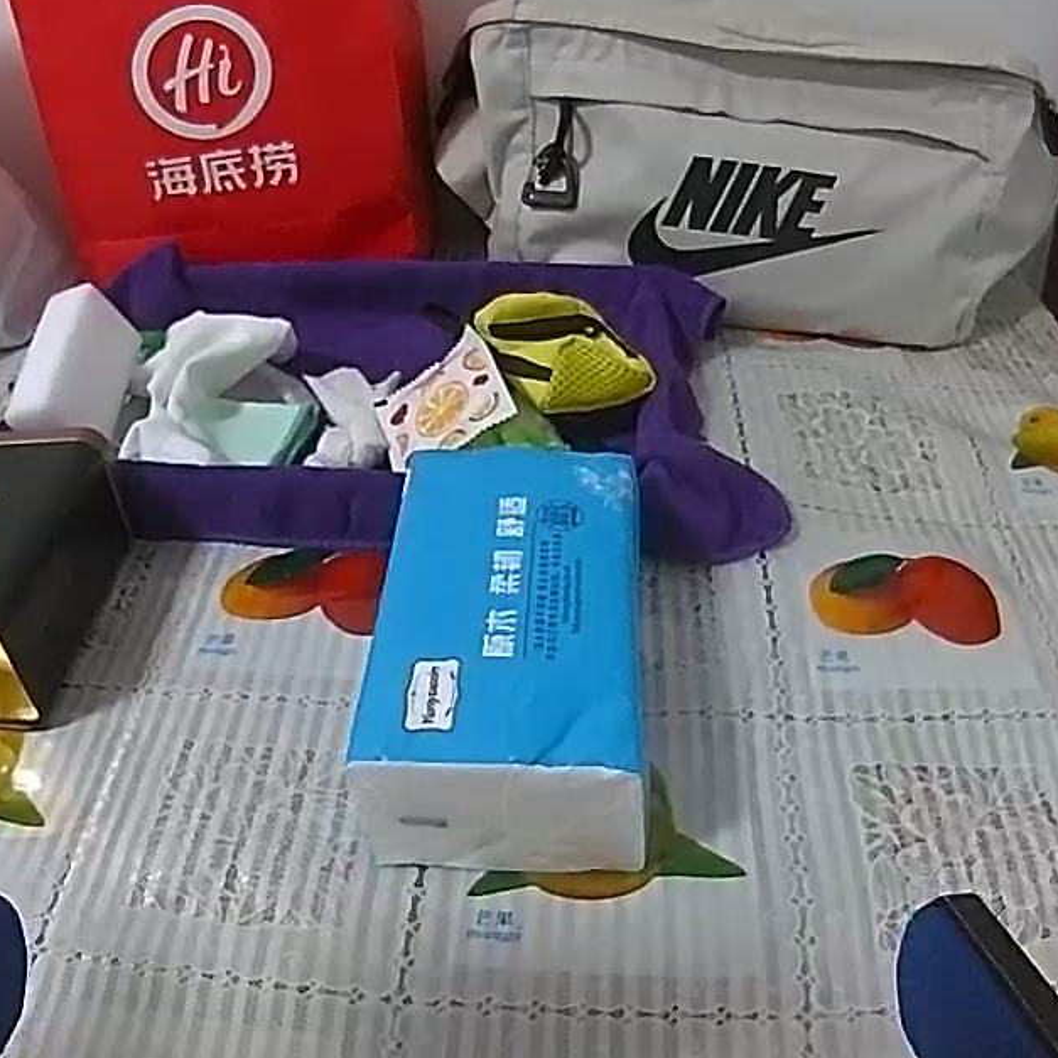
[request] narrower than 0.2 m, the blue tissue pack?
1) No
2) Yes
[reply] 2
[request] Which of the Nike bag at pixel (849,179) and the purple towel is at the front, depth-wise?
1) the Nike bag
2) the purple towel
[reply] 1
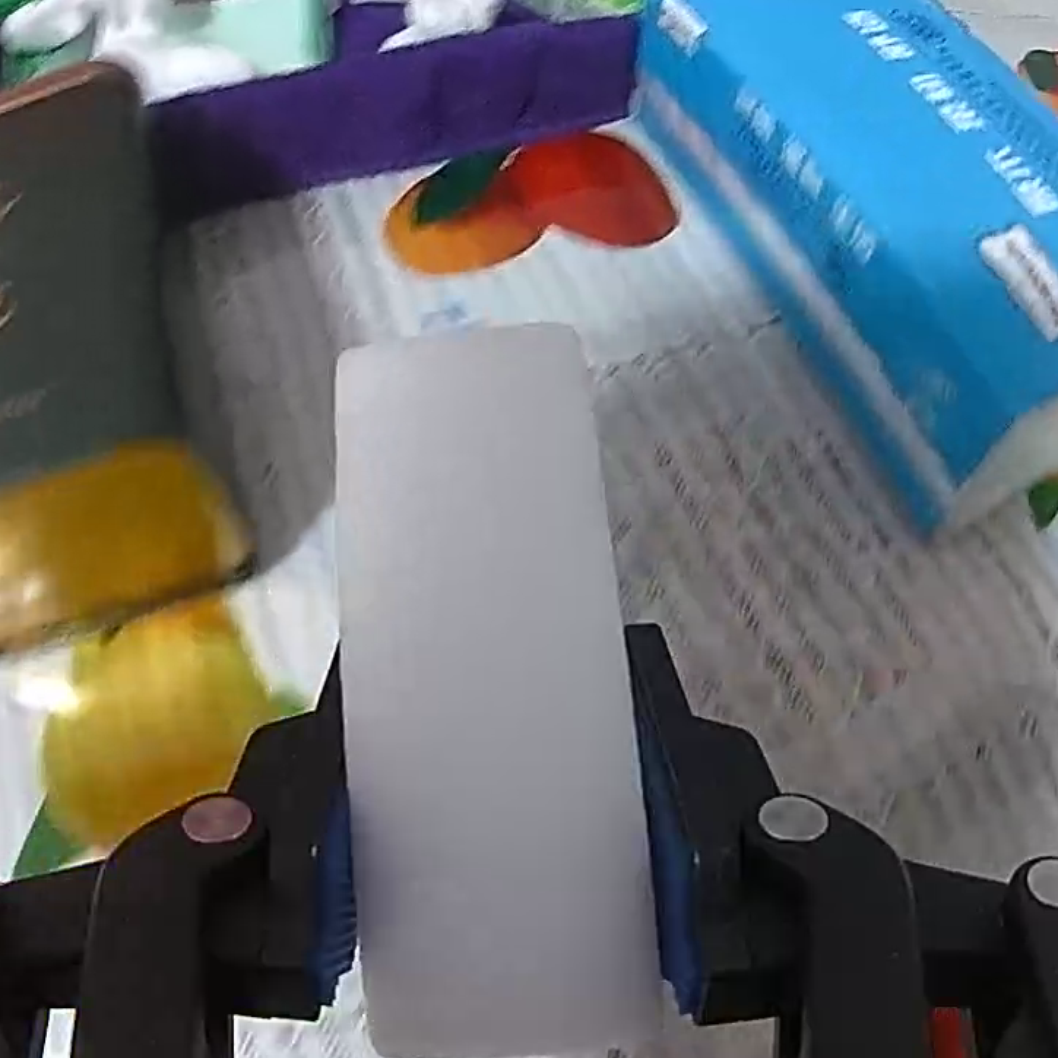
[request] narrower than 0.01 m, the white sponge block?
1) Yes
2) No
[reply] 2
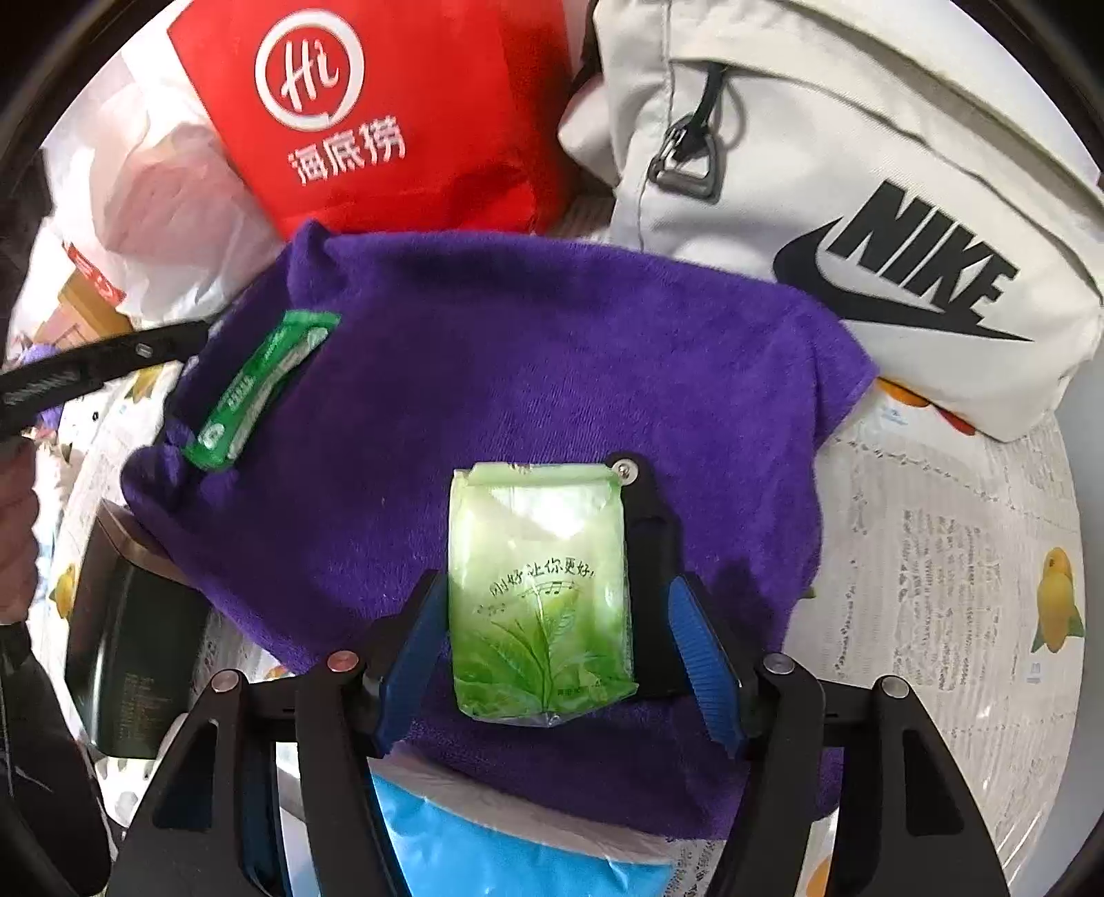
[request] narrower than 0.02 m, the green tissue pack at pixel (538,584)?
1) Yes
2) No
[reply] 2
